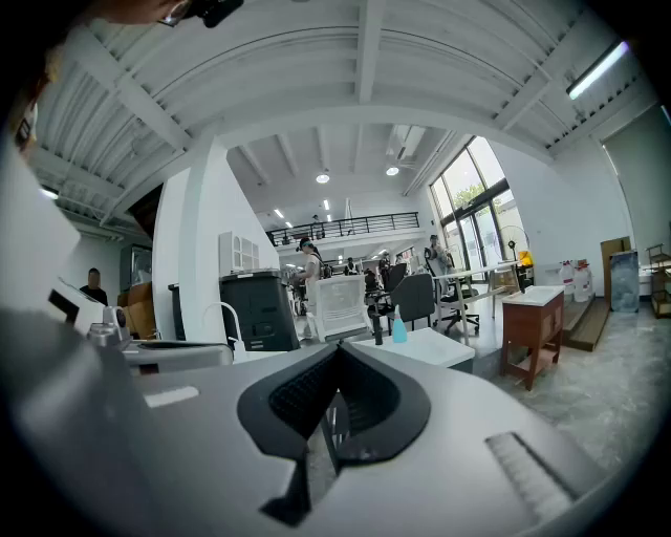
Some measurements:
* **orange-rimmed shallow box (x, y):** not found
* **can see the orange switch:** N
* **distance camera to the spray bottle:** 0.80 m
